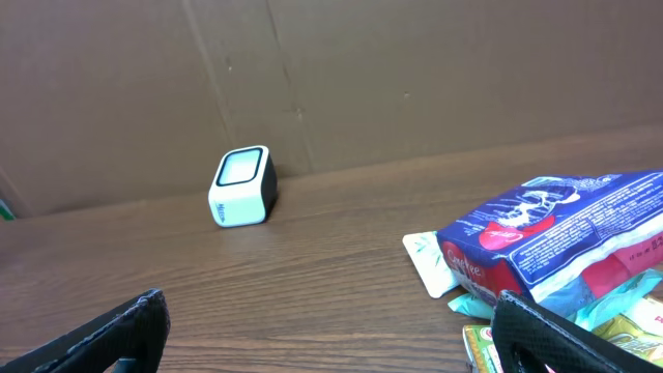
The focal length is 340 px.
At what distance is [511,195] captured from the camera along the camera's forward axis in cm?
28.4

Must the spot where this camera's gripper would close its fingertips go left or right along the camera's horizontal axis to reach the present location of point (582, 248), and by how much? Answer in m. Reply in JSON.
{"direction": "right", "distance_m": 0.149}

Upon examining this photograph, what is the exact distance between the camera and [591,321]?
0.200 meters

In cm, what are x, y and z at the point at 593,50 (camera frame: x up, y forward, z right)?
(20.2, 49.9, 39.7)

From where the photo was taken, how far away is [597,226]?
196mm

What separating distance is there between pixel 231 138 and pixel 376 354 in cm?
50.6

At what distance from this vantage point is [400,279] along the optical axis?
1.164 ft

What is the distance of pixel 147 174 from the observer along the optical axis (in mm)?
737

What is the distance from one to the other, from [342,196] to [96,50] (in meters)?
0.539

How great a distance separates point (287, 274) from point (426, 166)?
1.020 feet

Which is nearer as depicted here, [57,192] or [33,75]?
[33,75]

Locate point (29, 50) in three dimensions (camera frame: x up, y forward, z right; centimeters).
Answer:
(26.3, 65.0, -58.3)

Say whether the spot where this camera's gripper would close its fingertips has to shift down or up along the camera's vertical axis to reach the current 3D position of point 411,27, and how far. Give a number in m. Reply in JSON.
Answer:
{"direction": "up", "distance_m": 0.283}

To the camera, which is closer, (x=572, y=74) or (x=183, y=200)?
(x=572, y=74)

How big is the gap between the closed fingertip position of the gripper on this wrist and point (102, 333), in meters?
0.054

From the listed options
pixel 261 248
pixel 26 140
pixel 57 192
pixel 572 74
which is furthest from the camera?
pixel 57 192

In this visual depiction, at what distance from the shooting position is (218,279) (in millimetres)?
428

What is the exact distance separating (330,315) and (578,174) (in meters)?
0.383

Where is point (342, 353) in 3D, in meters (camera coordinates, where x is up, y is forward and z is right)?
(-0.146, 0.290, 0.012)

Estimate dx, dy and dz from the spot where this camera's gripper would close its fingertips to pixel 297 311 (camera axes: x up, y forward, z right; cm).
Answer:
(-9.6, 25.2, -3.1)

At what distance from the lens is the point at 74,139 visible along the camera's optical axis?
0.729 m

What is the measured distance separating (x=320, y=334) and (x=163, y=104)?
0.553 metres

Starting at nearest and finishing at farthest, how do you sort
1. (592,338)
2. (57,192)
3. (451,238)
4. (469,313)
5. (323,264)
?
(592,338) < (451,238) < (469,313) < (323,264) < (57,192)

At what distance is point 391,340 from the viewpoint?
0.292 metres

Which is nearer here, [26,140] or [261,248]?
[261,248]

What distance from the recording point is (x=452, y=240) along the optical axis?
269mm

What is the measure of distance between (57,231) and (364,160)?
0.660 metres
